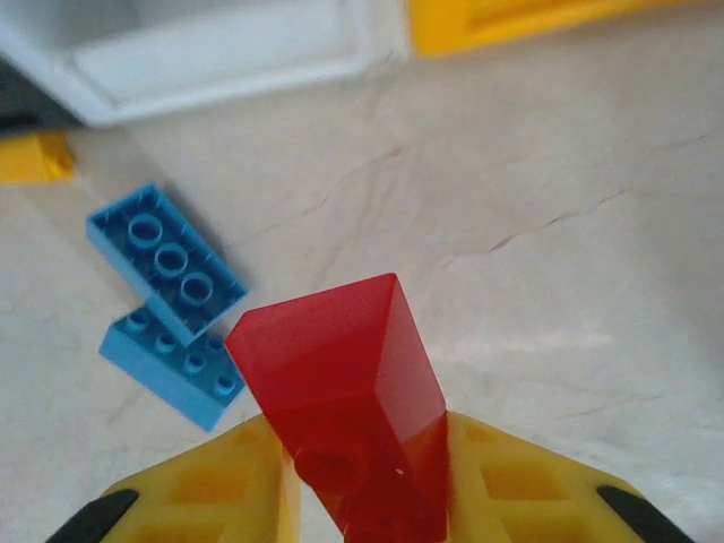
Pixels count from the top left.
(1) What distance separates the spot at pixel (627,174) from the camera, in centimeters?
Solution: 16 cm
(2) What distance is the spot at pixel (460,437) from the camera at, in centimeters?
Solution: 8 cm
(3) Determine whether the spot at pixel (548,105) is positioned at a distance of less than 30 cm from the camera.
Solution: Yes
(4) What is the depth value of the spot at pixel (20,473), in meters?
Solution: 0.30 m
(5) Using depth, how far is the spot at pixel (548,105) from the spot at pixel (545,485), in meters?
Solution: 0.13 m
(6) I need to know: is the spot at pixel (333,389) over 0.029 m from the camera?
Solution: Yes
